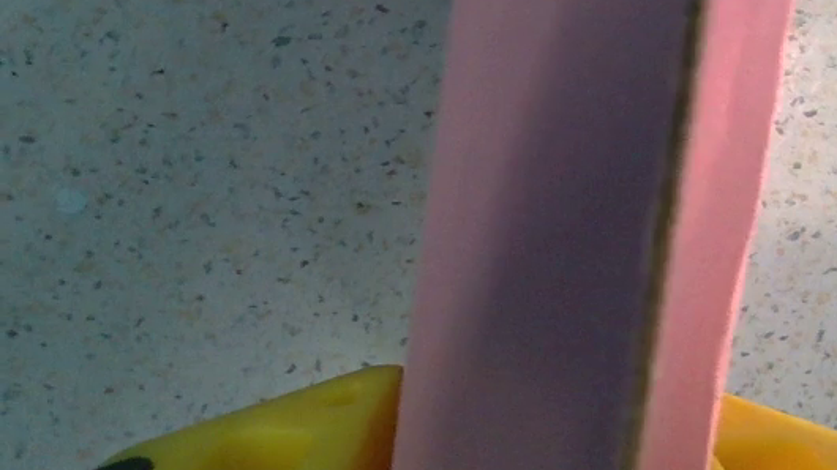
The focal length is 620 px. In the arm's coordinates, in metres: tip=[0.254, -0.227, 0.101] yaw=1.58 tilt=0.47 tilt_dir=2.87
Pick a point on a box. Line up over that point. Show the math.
Box: pixel (585, 163)
Where the gripper would land: (513, 402)
Offset right in the image ~ 0.002 m
Offset up in the image ~ 0.037 m
Image right, in the arm's axes = (cos(yaw), sin(yaw)) = (cos(1.58), sin(1.58)) = (-0.009, 1.000)
Image up, in the arm's axes = (-sin(yaw), cos(yaw)) = (-1.000, -0.009)
Move = offset right * image right + offset up * image up = 0.002 * (-0.009, 1.000) + 0.037 * (-1.000, -0.009) = (-0.037, 0.002) m
New position = tip + move = (0.254, -0.227) + (-0.037, 0.002) = (0.217, -0.225) m
Length of the move = sqrt((-0.037)**2 + 0.002**2) = 0.037 m
Lined up before moving (within 0.02 m)? 0.037 >= 0.02, so no
